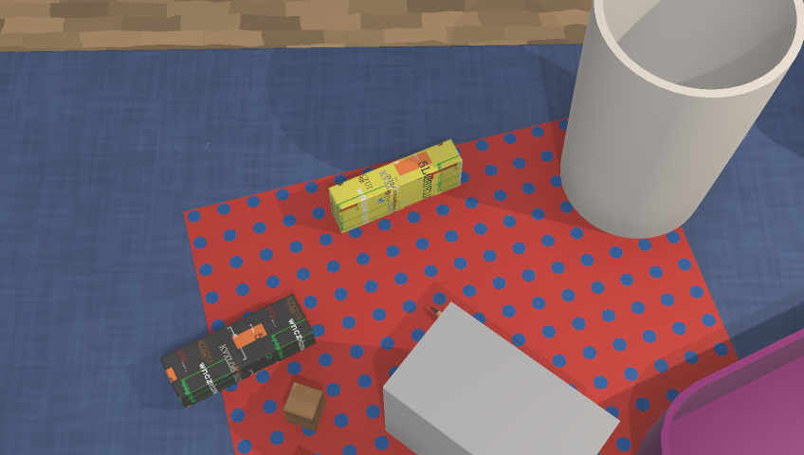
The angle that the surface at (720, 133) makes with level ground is 88 degrees.
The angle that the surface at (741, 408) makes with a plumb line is 90 degrees.
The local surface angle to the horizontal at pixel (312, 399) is 1 degree.
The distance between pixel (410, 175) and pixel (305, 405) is 146mm.
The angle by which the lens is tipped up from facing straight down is 25 degrees.
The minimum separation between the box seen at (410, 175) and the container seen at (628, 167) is 61mm.
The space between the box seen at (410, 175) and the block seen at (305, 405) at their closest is 102mm.
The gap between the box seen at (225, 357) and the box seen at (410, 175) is 53mm.
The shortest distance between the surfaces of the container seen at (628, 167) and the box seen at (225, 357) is 175mm.
